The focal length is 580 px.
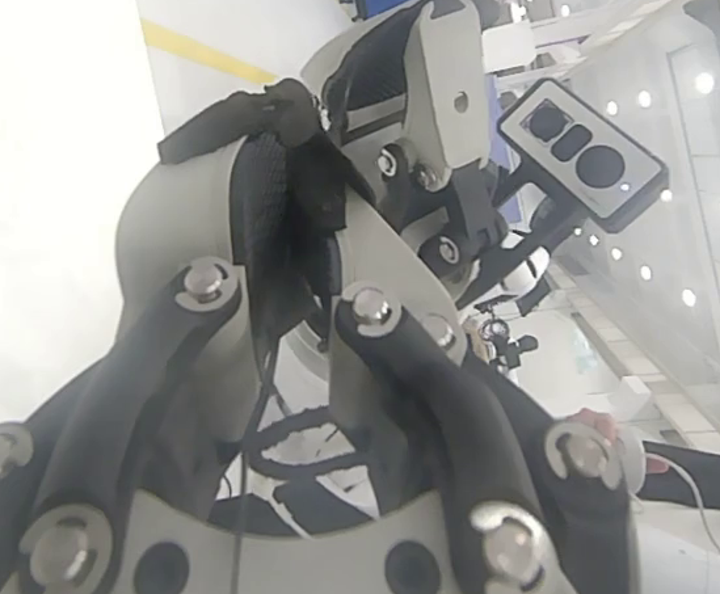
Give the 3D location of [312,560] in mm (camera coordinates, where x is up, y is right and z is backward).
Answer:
(-27, -6, -71)

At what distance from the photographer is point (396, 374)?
0.088 metres

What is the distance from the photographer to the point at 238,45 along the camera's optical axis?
2.748 metres

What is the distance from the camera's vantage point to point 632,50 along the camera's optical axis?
665.3 centimetres

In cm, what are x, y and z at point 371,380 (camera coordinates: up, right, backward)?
(-1.1, 0.1, -9.2)

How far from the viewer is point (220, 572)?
7.0cm

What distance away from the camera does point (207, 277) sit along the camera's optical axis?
3.66 inches

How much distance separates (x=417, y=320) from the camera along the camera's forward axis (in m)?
0.099

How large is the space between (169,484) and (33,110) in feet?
1.594

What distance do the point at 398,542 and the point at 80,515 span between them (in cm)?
3.5

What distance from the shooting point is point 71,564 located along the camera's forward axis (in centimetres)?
6.6

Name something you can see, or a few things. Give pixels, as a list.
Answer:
- thin black strand [240,504]

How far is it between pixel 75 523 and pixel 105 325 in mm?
517

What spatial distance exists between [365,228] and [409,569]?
0.057m

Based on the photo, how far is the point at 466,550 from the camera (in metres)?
0.070
